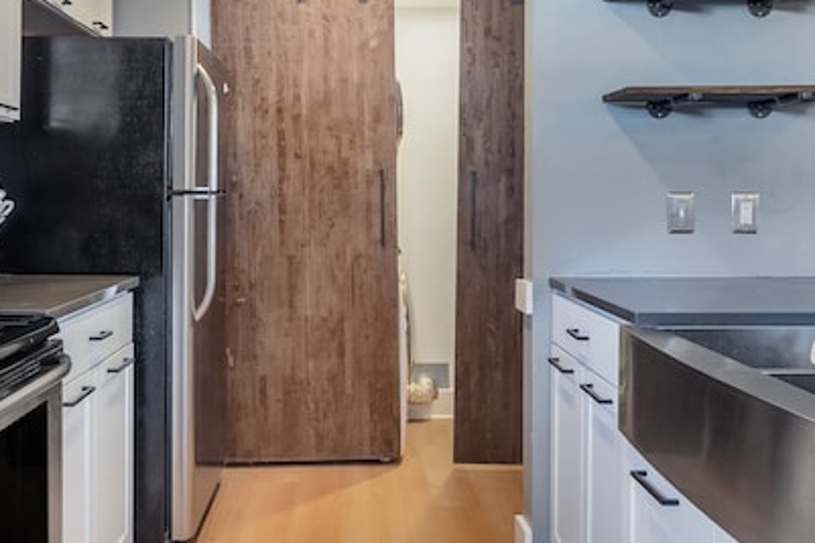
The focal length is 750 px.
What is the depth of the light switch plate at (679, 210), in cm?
220.5
